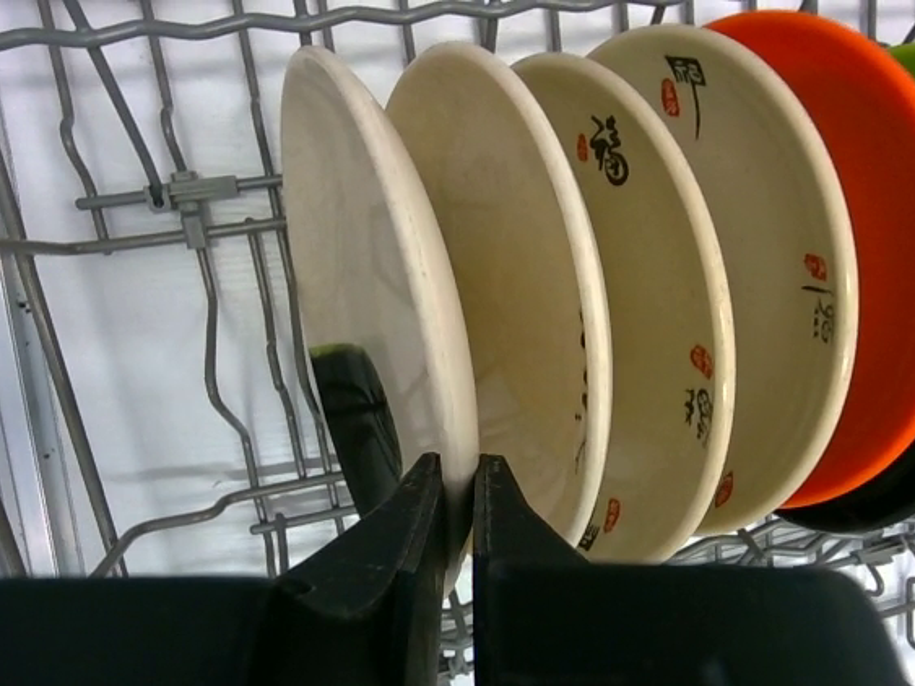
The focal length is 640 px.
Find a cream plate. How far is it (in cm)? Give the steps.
Pixel: (649, 215)
Opposite edges: (605, 68), (673, 551)
Span in pixels = sqrt((673 - 605)^2 + (551 - 68)^2) = 488 px
Real span: about 11.4 cm
Distance = focal length * real span / span in pixels = 640 * 11.4 / 488 = 15.0 cm
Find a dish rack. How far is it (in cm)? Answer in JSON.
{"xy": [132, 191], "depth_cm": 22.0}
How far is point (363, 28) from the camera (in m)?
0.23
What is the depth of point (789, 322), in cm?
14.3
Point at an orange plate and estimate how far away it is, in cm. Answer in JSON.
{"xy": [883, 130], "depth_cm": 14.6}
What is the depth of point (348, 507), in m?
0.26
